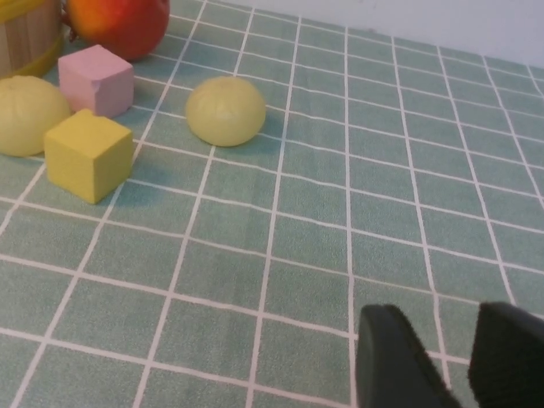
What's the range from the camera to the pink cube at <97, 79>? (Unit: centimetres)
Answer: 34.2 centimetres
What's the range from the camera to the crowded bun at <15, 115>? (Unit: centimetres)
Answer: 31.1 centimetres
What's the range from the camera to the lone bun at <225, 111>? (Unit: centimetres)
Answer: 34.5 centimetres
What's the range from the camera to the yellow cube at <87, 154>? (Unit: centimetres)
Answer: 28.6 centimetres
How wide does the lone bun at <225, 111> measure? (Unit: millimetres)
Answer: 56 millimetres
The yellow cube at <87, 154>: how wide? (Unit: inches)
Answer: 2.2 inches
